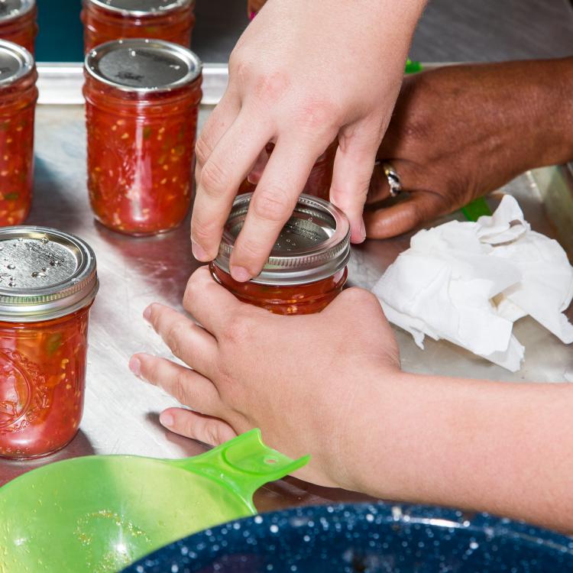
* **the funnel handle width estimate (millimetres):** 35
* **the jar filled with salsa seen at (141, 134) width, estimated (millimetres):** 66
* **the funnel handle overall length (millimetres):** 58
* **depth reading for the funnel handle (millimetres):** 652
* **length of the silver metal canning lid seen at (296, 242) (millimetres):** 68
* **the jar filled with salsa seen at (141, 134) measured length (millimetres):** 121
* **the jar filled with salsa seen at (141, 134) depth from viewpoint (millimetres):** 861
